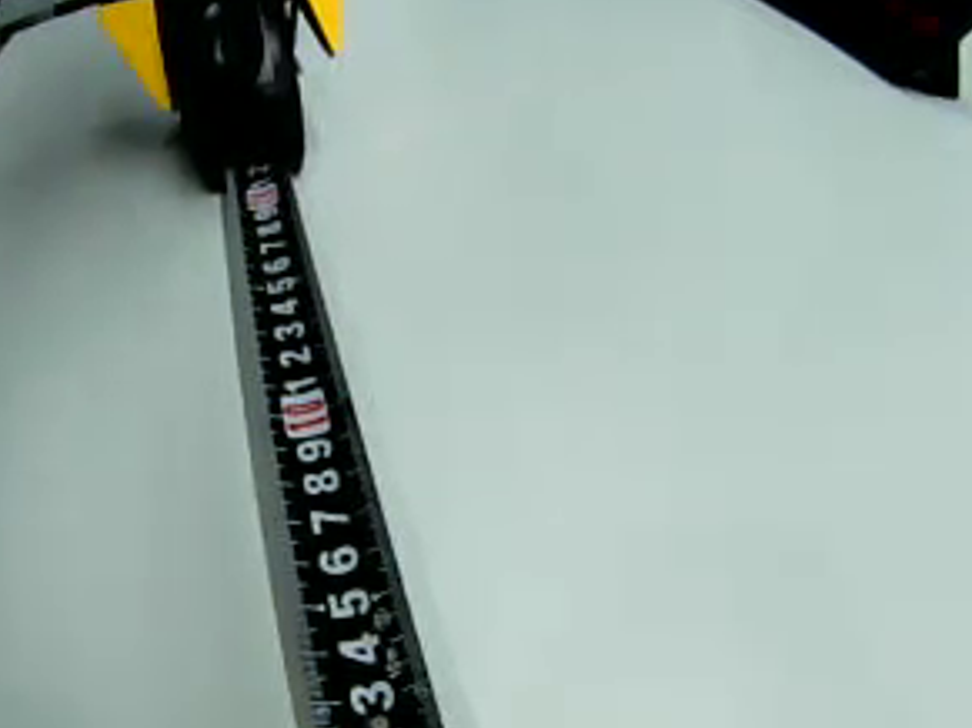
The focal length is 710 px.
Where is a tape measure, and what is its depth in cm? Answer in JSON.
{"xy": [372, 716], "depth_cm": 12.7}
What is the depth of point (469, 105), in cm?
27.5
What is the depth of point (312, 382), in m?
0.180
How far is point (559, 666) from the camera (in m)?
0.144
